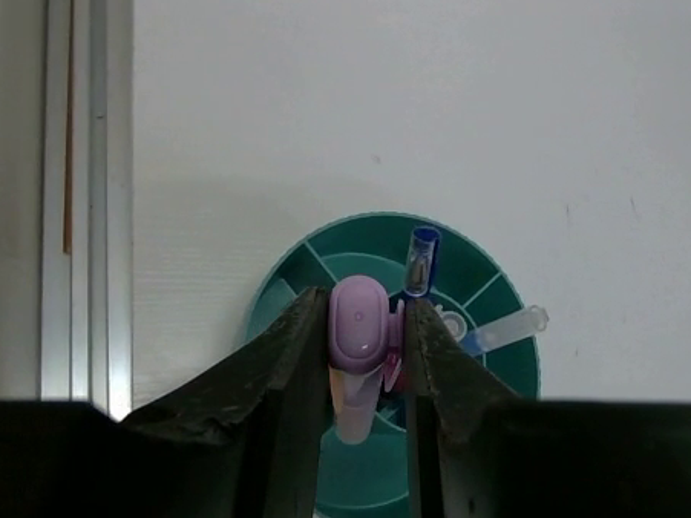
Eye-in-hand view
real distance pixel (x=458, y=396) to pixel (x=137, y=363):
11.5 inches
sensor-to-metal rail seen at (x=85, y=129) distance:
15.2 inches
the blue pen seen at (x=423, y=258) / the pale pink marker seen at (x=356, y=328) distance:
3.8 inches
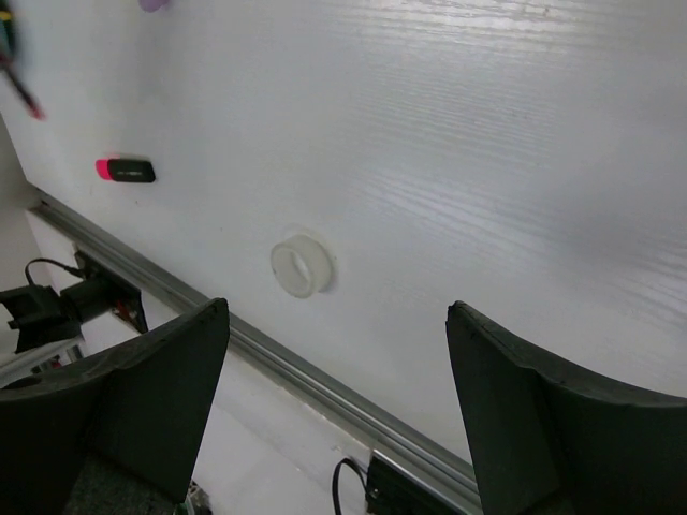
real distance the metal rail seen at (x=322, y=378) to pixel (x=588, y=237):
11.3 inches
sensor-to-pixel (x=200, y=223) distance:
17.4 inches
pixel (x=422, y=495) / pixel (x=200, y=223) distance:
13.5 inches
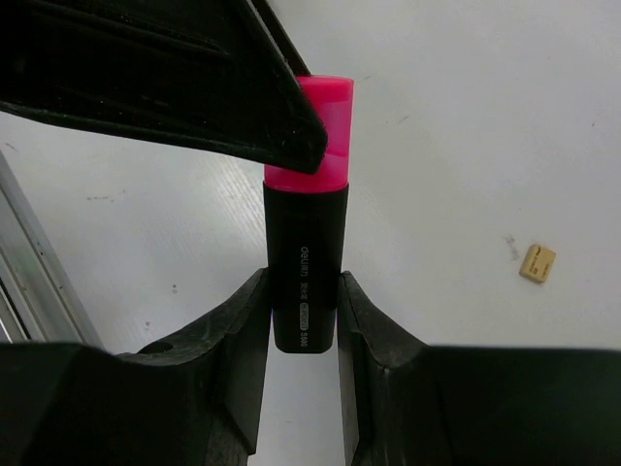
real distance pixel (x=429, y=174) to the pink-capped black plastic marker seen at (x=309, y=242):
12.0 inches
sensor-to-pixel (x=269, y=449) distance:
13.3 inches
pixel (x=523, y=119) / pixel (x=269, y=449) distance:
16.7 inches
